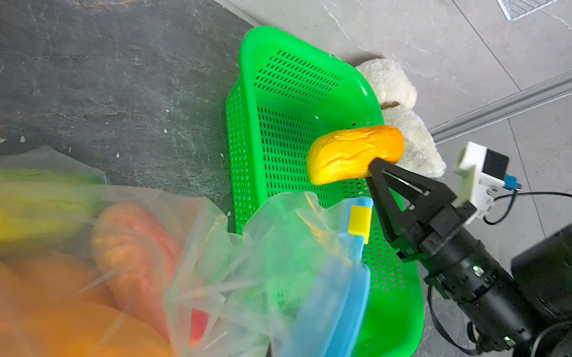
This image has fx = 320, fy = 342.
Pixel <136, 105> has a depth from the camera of 34.1cm.
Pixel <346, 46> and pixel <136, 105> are 41.1cm apart.
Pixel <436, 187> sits 30.4cm from the camera.
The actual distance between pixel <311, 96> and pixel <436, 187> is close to 25.2cm.
